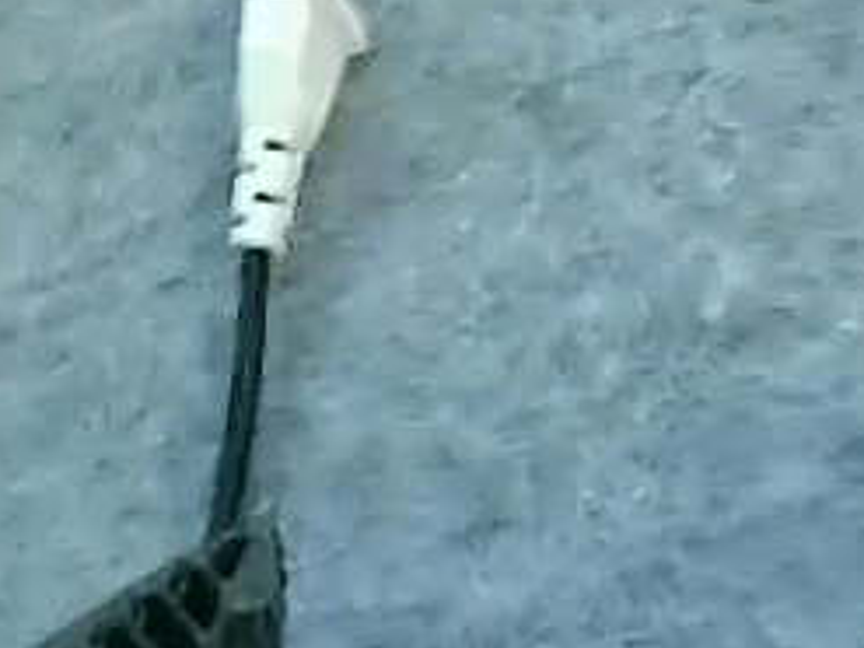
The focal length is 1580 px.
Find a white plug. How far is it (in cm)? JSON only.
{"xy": [302, 29], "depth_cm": 21.7}
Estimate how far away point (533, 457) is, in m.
0.20
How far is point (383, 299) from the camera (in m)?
0.21
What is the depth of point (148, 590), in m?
0.12
